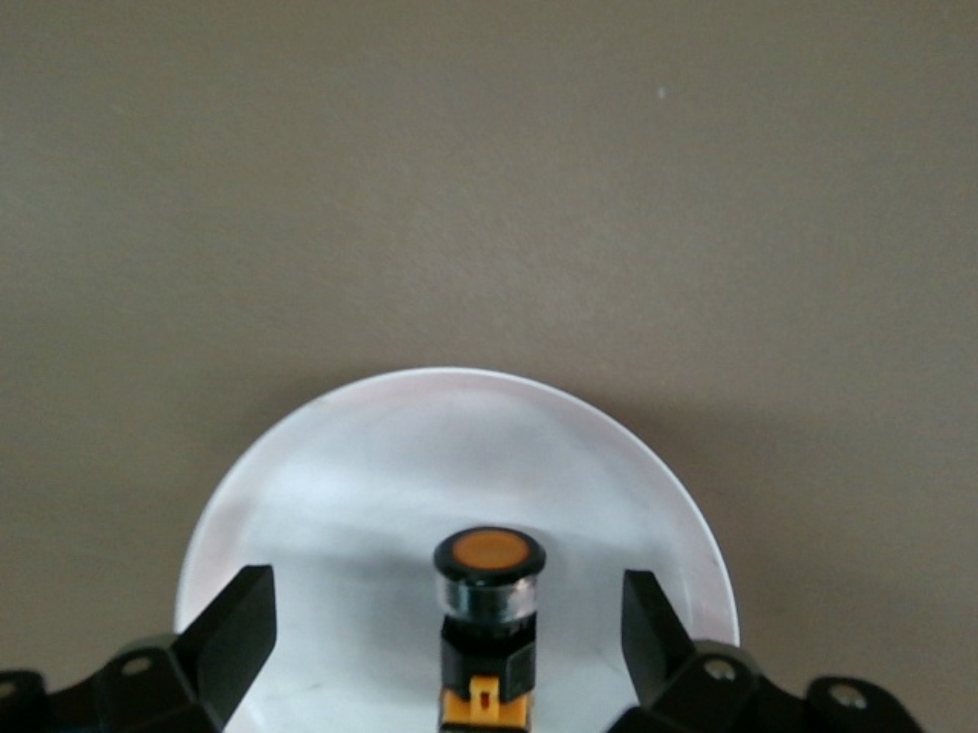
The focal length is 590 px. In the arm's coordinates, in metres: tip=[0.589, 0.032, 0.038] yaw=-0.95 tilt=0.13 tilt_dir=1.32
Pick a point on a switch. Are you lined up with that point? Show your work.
Switch: pixel (485, 611)
Spot straight below the gripper: (457, 574)
Error right in the image ≈ 0.009 m
Error up in the image ≈ -0.010 m
Image right, in the arm's axes = (cos(yaw), sin(yaw)) = (cos(-0.95), sin(-0.95)) = (0.582, -0.813)
Image up, in the arm's axes = (-sin(yaw), cos(yaw)) = (0.813, 0.582)
Move = error right · image right + error up · image up = 0.009 · (0.582, -0.813) + (-0.010) · (0.813, 0.582) = (-0.003, -0.013) m
Goal = tip + move = (0.589, 0.032) + (-0.003, -0.013) = (0.586, 0.019) m
Distance to move = √((-0.003)² + (-0.013)²) = 0.013 m
Lined up (within 0.02 m)? 0.013 < 0.02, so yes
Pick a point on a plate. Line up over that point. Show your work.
Plate: pixel (338, 474)
Spot straight below the gripper: (457, 574)
Error right in the image ≈ -0.045 m
Error up in the image ≈ 0.023 m
Image right, in the arm's axes = (cos(yaw), sin(yaw)) = (cos(-0.95), sin(-0.95)) = (0.582, -0.813)
Image up, in the arm's axes = (-sin(yaw), cos(yaw)) = (0.813, 0.582)
Move = error right · image right + error up · image up = -0.045 · (0.582, -0.813) + 0.023 · (0.813, 0.582) = (-0.007, 0.050) m
Goal = tip + move = (0.589, 0.032) + (-0.007, 0.050) = (0.582, 0.082) m
Distance to move = √((-0.007)² + 0.050²) = 0.050 m
Lined up before moving (within 0.02 m)? 0.050 ≥ 0.02, so no
